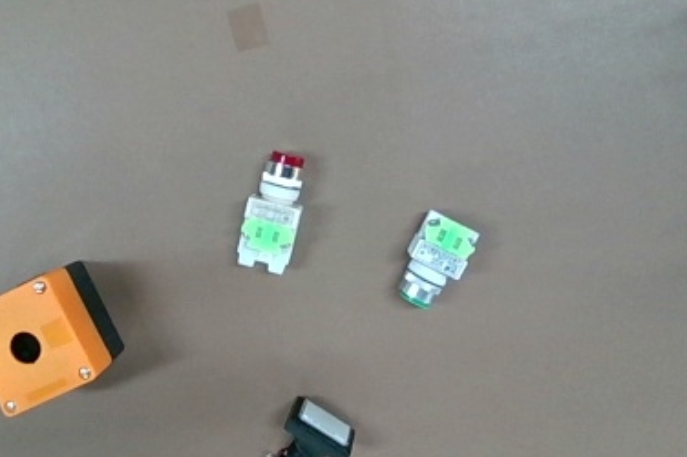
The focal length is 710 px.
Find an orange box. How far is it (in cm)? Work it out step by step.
Position in the image: (46, 337)
Opposite edges: (17, 288), (67, 392)
Size in the image = sqrt((67 - 17)^2 + (392 - 288)^2) = 115 px
Real size ≈ 7.6 cm
Distance from the camera = focal length * real size / size in the image = 710 * 7.6 / 115 = 46.9 cm
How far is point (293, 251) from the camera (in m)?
0.512
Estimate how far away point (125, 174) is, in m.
0.513
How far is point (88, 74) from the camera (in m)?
0.505
